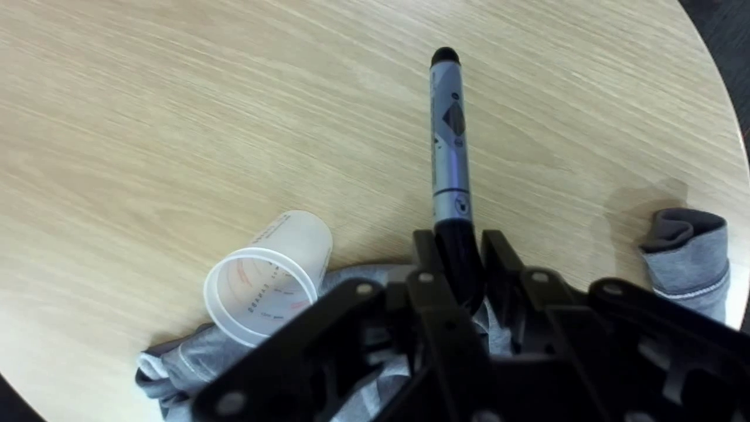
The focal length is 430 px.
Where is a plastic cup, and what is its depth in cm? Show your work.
Position in the image: (264, 280)
Edges: (214, 322), (330, 232)
Size in the image = sqrt((330 - 214)^2 + (322 - 232)^2) = 147 px
True size: about 13.0 cm
Distance from the camera = focal length * true size / size in the image = 430 * 13.0 / 147 = 38.0 cm
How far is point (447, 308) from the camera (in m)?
0.105
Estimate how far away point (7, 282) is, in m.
0.521
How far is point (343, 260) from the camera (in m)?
0.447
